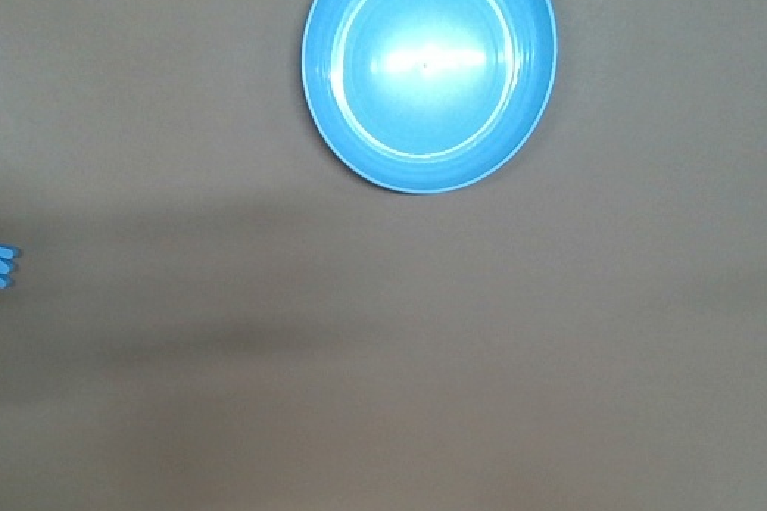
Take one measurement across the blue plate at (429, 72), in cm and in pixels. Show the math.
Real span ≈ 19.4 cm
Edge pixels: (304, 86), (551, 86)
Span in pixels = 551 - 304 = 247 px
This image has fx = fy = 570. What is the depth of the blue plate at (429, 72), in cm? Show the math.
Depth = focal length * real span / span in pixels = 570 * 19.4 / 247 = 44.8 cm
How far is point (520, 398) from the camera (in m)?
0.561
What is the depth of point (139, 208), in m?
0.495
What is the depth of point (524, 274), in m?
0.519
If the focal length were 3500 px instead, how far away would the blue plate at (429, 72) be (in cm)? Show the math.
Depth = focal length * real span / span in pixels = 3500 * 19.4 / 247 = 274.9 cm
